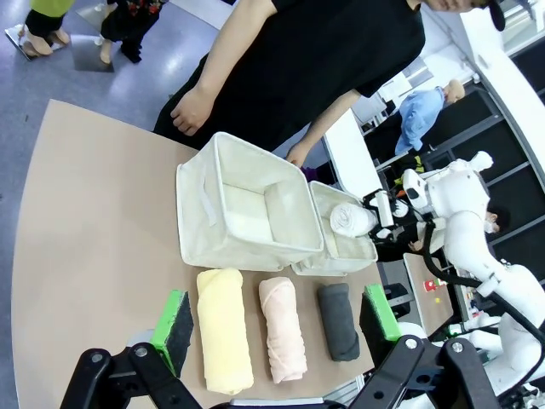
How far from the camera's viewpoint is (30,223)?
13.88 inches

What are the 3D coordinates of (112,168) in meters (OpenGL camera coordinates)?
(-0.285, 0.074, -0.504)

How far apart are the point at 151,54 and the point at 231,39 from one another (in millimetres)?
1814

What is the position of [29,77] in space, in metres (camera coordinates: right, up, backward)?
(-1.282, 0.701, -1.165)

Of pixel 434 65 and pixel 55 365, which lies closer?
pixel 55 365

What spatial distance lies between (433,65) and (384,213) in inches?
191.64

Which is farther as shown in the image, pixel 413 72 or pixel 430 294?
pixel 413 72

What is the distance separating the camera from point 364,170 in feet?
5.323

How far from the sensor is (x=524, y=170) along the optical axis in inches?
133.53

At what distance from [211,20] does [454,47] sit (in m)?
3.864

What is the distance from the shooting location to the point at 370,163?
1.782 meters

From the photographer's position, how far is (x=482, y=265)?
0.531 m

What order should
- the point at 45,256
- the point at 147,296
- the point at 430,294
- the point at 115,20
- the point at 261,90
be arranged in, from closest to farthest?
the point at 45,256 < the point at 147,296 < the point at 261,90 < the point at 115,20 < the point at 430,294

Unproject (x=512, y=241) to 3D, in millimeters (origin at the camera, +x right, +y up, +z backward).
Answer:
(3420, -456, -3428)

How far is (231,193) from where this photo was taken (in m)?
0.709

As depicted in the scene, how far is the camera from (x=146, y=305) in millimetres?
450

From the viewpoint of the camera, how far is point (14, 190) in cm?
97.6

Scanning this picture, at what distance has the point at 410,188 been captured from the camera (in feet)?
2.047

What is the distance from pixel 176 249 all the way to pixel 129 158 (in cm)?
19.4

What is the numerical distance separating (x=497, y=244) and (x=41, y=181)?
485.1 cm

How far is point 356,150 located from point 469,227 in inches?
46.63

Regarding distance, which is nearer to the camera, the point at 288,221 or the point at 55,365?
the point at 55,365

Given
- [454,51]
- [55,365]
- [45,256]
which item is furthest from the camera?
[454,51]
